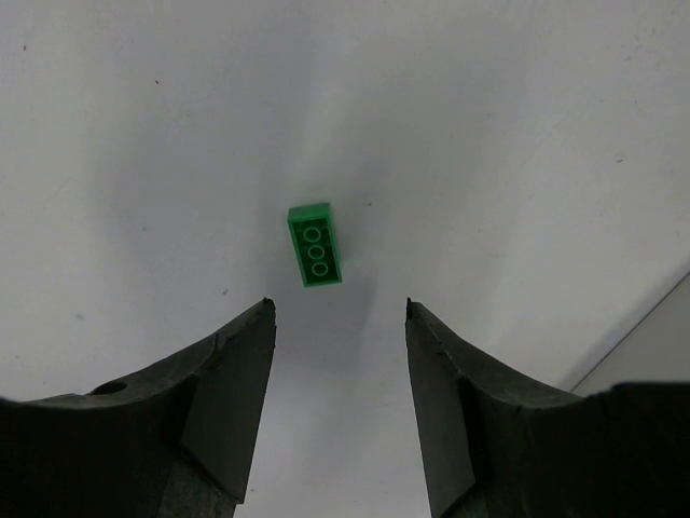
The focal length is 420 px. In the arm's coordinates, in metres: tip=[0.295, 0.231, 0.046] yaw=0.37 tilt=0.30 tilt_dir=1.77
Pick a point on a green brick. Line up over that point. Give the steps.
Green brick: pixel (309, 221)
Going straight down, the gripper lands at: (337, 264)
Error right in the picture ≈ -0.009 m
Error up in the picture ≈ 0.020 m
Picture right, in the arm's axes = (cos(yaw), sin(yaw)) = (cos(0.37), sin(0.37)) = (0.932, 0.362)
Picture up, in the arm's axes = (-sin(yaw), cos(yaw)) = (-0.362, 0.932)
Move = error right · picture right + error up · picture up = -0.009 · (0.932, 0.362) + 0.020 · (-0.362, 0.932) = (-0.016, 0.015) m
Goal = tip + move = (0.295, 0.231) + (-0.016, 0.015) = (0.279, 0.246) m
Distance to move = √((-0.016)² + 0.015²) = 0.022 m
Already lined up (within 0.02 m)? 0.022 ≥ 0.02, so no
